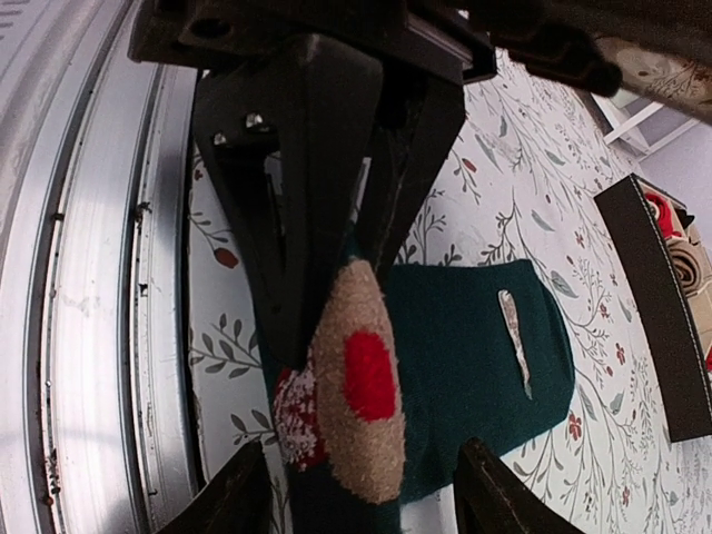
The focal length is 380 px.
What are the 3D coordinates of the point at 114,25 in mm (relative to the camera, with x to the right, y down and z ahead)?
(-118, -116, 132)

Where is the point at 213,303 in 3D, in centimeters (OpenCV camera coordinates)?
(-4.5, 1.2, 11.3)

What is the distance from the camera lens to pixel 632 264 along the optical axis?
281mm

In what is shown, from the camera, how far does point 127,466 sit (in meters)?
0.080

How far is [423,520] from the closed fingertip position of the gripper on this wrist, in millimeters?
50

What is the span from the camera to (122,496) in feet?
0.250

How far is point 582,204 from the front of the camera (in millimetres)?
290

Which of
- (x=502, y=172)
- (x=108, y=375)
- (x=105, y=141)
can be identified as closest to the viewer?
(x=108, y=375)

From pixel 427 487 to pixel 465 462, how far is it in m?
0.042

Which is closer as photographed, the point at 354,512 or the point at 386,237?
the point at 354,512

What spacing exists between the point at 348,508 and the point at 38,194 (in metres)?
0.130

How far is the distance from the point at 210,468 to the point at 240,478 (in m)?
0.026

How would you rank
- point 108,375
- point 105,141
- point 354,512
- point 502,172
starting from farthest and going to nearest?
point 502,172, point 105,141, point 108,375, point 354,512

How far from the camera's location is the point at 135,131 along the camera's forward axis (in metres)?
0.120

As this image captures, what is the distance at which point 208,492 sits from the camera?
0.215 ft

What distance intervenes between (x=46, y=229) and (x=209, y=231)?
0.187ft

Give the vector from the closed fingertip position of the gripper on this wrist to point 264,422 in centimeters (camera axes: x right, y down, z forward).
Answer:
(-3.0, -0.5, 1.2)

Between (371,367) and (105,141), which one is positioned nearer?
(371,367)

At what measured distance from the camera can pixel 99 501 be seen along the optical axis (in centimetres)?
7.2

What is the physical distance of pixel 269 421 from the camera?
106 mm

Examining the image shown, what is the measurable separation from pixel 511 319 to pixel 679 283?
0.687 ft

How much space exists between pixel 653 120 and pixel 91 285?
2.606 feet

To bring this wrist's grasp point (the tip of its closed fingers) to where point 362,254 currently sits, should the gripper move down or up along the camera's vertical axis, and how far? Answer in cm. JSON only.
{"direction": "up", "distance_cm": 5.5}

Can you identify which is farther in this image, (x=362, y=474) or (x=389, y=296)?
(x=389, y=296)

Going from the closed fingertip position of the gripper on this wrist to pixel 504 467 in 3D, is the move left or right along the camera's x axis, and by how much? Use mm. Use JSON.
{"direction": "right", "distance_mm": 32}

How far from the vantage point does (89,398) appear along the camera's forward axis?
3.25 inches

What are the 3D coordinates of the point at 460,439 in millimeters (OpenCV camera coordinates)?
(39, 68, 132)
